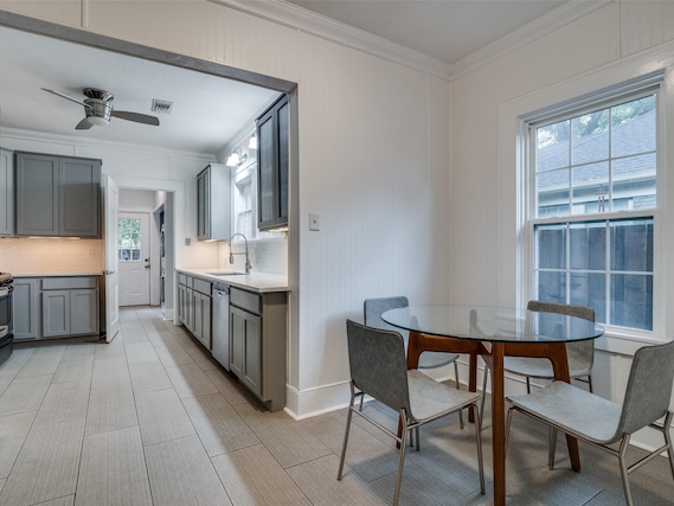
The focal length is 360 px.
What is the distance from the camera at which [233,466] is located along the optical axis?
1.91 meters

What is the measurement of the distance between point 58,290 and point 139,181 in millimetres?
1824

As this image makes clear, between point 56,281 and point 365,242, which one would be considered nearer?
point 365,242

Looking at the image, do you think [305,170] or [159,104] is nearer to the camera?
[305,170]

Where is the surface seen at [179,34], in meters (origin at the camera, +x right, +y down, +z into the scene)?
(-0.91, -1.26, 2.05)

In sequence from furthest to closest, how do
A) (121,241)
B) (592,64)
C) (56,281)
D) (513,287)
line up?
(121,241)
(56,281)
(513,287)
(592,64)

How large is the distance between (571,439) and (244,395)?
2.19m

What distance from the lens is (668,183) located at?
6.92 feet

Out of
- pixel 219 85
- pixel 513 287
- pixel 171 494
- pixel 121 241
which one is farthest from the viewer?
pixel 121 241

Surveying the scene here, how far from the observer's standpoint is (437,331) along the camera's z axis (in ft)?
5.71

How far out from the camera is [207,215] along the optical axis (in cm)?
504

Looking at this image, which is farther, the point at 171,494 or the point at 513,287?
the point at 513,287

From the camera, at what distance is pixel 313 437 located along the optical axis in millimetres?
2226

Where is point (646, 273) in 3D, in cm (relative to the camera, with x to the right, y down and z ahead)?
(185, 12, 225)

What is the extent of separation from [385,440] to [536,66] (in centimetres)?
277

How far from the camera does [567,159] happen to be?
2.66 m

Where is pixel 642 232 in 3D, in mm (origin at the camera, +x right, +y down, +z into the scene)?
(1845, -122, 2274)

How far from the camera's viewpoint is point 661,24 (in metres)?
2.11

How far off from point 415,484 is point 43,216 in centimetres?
509

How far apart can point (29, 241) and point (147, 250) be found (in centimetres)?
311

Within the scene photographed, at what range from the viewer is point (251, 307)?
2653 mm

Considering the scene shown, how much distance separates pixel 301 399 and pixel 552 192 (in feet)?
7.77

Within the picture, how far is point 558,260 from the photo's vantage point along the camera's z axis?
271 cm
